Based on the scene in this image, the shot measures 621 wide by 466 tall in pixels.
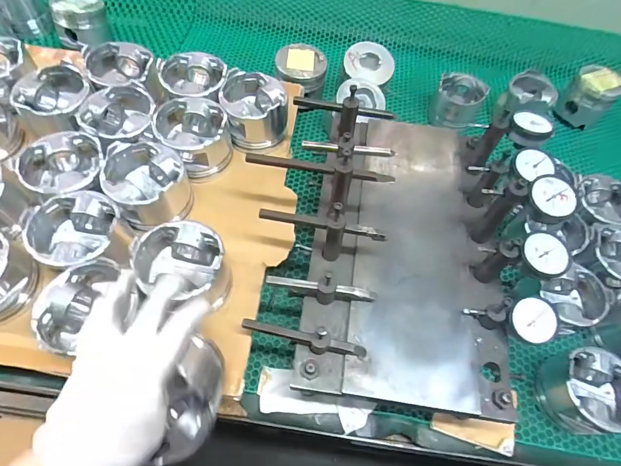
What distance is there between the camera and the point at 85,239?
0.493 meters

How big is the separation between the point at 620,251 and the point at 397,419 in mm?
512

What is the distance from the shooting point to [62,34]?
32.78 inches

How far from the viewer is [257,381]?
53.3cm

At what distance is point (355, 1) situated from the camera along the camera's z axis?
0.937 metres

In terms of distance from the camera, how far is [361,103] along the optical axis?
725mm

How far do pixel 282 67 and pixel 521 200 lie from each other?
510 mm

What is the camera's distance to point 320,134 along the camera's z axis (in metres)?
0.801

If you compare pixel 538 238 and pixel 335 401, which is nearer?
pixel 538 238

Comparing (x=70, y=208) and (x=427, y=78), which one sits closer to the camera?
(x=70, y=208)

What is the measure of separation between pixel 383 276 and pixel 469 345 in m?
0.129

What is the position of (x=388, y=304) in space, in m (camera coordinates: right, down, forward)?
(0.095, 0.088, 0.470)

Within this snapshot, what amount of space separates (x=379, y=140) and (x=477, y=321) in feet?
1.025

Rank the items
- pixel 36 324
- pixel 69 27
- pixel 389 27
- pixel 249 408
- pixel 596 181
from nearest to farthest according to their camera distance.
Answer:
pixel 36 324 < pixel 249 408 < pixel 596 181 < pixel 69 27 < pixel 389 27

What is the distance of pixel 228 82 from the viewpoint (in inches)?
23.12

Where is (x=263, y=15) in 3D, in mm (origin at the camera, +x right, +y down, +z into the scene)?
(-118, -545, 957)

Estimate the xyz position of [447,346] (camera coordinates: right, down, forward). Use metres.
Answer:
(0.161, 0.134, 0.452)

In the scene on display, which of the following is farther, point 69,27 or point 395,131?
point 69,27

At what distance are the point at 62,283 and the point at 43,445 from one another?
178 millimetres

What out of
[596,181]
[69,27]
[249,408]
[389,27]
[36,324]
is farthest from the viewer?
[389,27]

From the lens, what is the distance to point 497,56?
2.924ft

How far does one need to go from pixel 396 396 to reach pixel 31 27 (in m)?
1.070

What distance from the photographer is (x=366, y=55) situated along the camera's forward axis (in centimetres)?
79.2
